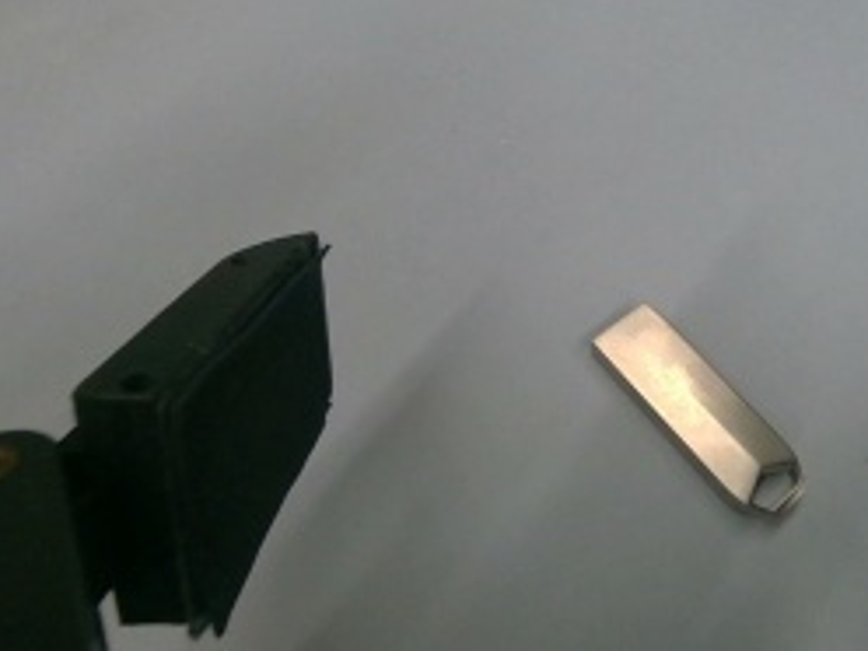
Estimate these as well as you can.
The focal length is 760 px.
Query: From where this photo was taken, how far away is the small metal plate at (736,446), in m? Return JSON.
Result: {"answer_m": 0.116}
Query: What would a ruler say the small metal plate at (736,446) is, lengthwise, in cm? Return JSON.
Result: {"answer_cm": 3.9}
